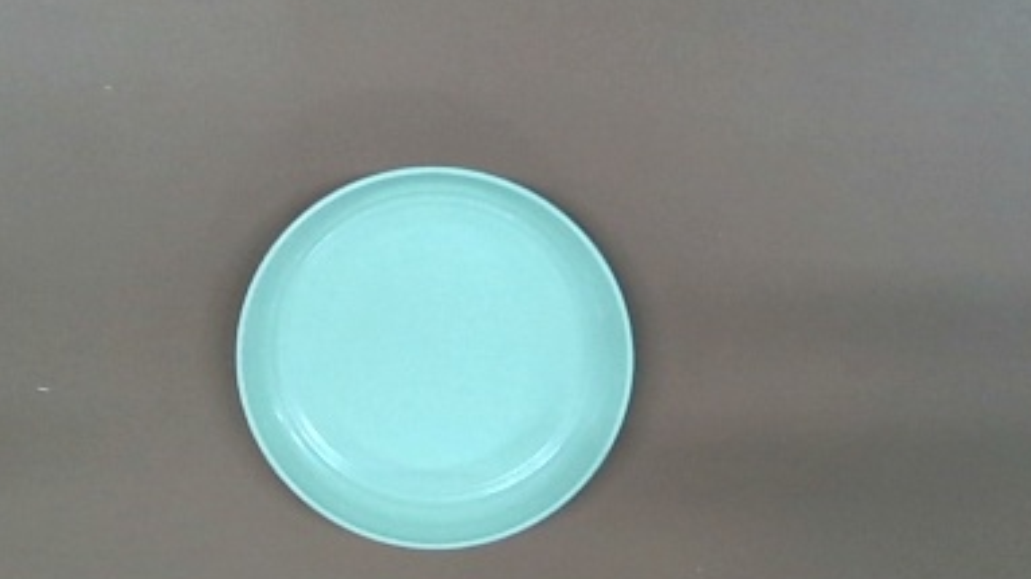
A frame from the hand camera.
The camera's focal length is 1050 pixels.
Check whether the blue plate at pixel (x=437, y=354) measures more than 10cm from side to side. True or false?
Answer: True
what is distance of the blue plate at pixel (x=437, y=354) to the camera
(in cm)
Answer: 54.0cm
